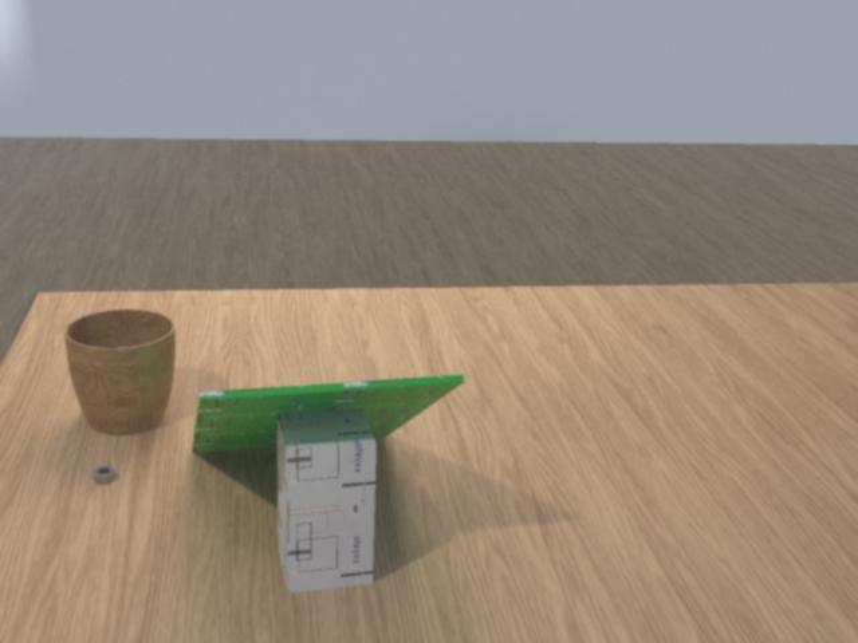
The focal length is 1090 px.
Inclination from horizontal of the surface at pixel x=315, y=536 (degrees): 90
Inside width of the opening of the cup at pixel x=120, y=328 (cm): 7.2
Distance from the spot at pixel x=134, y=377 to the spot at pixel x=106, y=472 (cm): 7.0
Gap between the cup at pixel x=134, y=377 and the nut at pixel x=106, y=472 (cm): 5.1
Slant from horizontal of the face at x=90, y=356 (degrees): 89
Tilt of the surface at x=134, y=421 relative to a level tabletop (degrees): 73
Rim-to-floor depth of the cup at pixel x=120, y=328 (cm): 7.0
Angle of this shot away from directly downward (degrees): 68
